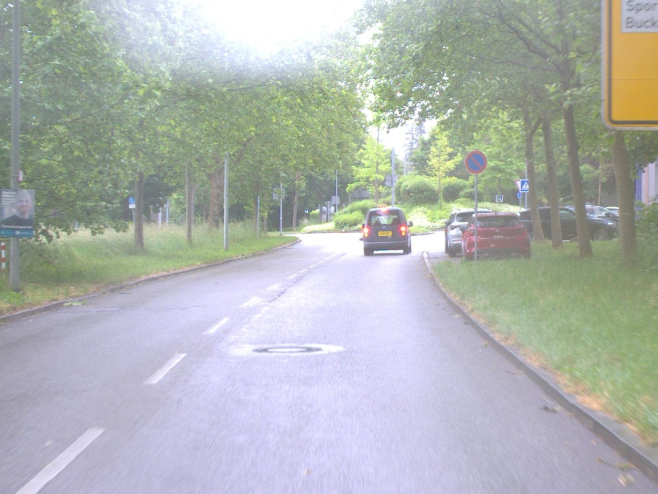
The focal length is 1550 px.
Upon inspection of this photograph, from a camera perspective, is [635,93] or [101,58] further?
[101,58]

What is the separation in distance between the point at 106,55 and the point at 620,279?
16.8 m

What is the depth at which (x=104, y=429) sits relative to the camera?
1095cm

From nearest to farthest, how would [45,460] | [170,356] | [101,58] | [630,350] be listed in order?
[45,460]
[630,350]
[170,356]
[101,58]

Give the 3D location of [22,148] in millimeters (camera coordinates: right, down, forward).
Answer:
(-5981, -1914, 30296)

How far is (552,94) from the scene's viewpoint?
1520 centimetres

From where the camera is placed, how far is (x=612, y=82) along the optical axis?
1509 centimetres

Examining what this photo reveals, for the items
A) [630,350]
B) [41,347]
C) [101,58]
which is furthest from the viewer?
[101,58]

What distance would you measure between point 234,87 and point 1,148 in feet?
67.6

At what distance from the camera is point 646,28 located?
1504 centimetres

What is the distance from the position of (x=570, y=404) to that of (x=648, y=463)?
2901 millimetres

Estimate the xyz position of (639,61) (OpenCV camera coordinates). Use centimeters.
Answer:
(302, -179, 1500)

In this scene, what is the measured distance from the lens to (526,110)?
50.4ft

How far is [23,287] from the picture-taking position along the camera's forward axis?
1070 inches

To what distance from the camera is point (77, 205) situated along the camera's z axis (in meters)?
35.0

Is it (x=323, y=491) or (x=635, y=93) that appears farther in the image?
(x=635, y=93)

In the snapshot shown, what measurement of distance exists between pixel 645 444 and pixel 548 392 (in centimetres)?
346

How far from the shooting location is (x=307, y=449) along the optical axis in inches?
391

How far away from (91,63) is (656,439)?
23.7 meters

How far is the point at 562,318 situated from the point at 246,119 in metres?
36.2

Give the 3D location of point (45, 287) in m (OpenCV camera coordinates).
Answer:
(-5.49, 0.77, 30.04)

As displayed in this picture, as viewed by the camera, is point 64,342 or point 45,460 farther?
point 64,342

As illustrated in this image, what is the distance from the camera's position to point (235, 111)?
166 ft
